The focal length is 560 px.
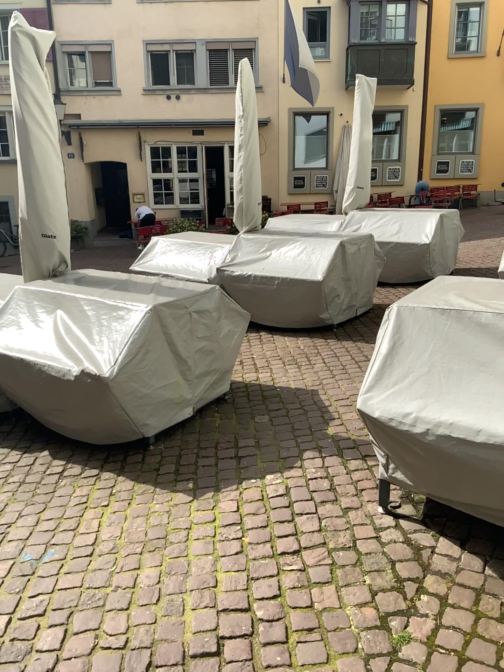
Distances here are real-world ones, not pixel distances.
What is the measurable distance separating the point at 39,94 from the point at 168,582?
310cm

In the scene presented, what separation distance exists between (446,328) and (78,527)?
1890 mm

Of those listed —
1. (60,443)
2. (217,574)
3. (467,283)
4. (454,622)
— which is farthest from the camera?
(60,443)

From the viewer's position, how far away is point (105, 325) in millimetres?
3322

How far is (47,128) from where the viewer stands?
12.1ft

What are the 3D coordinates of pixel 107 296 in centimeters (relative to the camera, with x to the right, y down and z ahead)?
(-89, -20, 347)

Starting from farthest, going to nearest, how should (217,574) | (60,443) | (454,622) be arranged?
(60,443) > (217,574) > (454,622)

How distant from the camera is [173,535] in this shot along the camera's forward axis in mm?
2484

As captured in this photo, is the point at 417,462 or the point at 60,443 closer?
the point at 417,462

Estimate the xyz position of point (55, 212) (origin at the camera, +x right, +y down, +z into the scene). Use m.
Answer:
(-1.33, -0.79, 3.81)

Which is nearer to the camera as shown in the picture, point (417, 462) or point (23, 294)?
point (417, 462)

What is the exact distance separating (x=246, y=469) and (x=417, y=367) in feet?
4.07

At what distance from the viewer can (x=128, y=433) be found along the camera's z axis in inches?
130

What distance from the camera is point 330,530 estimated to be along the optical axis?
2.40 meters

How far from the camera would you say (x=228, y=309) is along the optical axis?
12.6 feet

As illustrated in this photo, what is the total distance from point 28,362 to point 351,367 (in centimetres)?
238

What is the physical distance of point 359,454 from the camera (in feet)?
9.99

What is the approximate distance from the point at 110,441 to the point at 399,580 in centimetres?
190

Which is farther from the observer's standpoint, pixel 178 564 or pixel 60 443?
pixel 60 443

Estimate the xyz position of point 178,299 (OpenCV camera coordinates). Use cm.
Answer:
(-44, -18, 344)

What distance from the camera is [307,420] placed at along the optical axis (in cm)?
354

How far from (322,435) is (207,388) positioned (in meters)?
0.88

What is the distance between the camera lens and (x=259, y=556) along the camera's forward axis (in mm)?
2277
